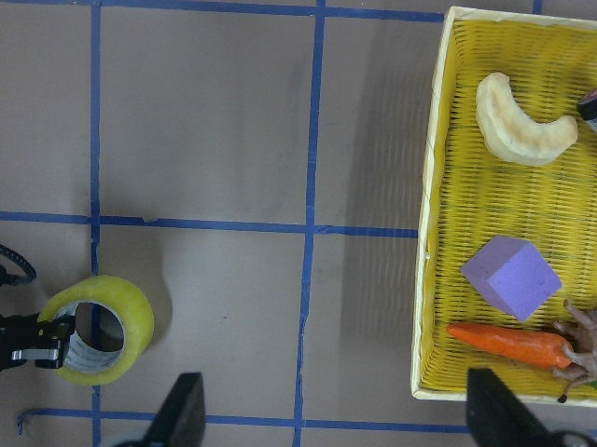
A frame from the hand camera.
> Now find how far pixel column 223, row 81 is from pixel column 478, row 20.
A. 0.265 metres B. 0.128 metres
A
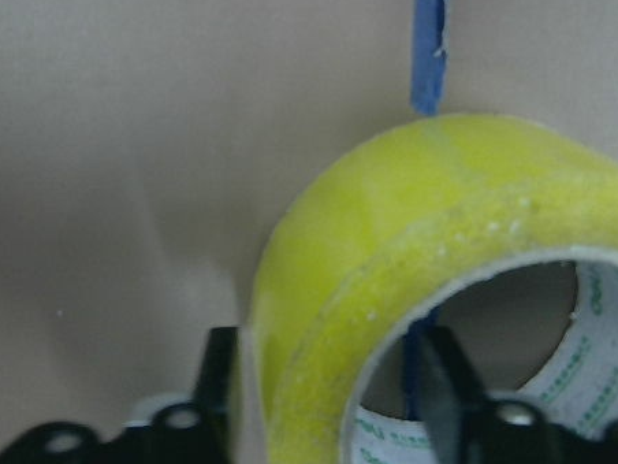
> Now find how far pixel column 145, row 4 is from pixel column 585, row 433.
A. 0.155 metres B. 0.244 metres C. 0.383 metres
A
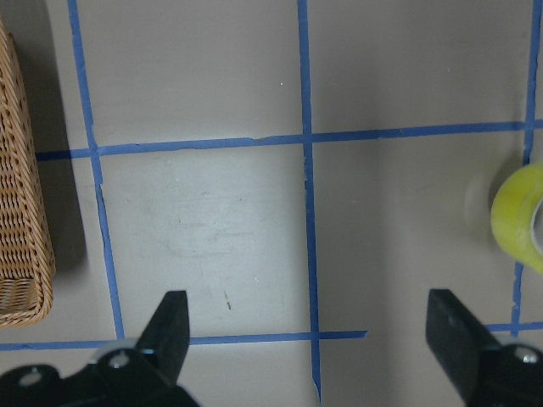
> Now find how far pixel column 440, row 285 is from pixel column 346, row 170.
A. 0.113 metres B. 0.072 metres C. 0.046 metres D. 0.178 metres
D
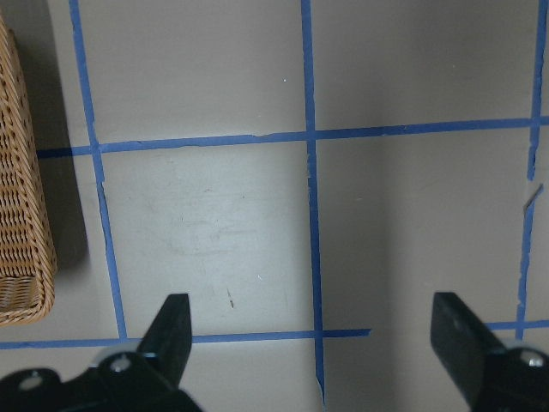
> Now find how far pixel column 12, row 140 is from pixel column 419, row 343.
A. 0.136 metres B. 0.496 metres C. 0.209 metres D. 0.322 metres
B
